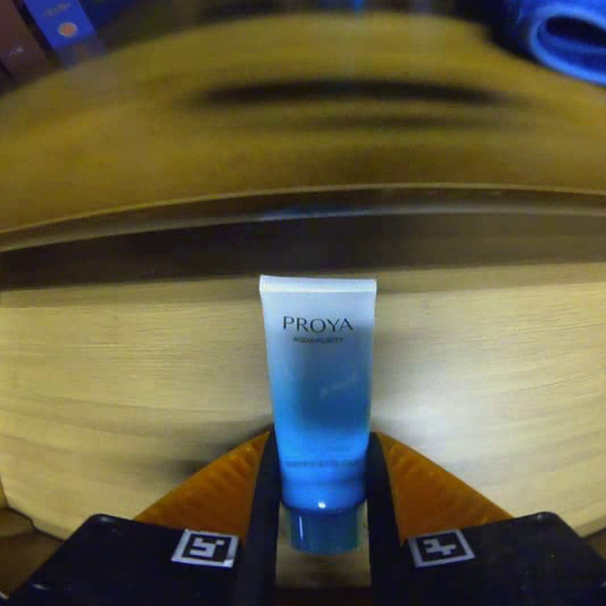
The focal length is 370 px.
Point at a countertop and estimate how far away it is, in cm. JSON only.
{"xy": [273, 146], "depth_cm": 8.2}
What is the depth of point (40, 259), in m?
0.203
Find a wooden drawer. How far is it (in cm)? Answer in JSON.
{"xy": [102, 395], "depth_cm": 17.9}
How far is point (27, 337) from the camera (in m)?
0.190
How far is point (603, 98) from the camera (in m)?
0.087
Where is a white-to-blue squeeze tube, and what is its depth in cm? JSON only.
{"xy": [318, 383], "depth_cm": 11.6}
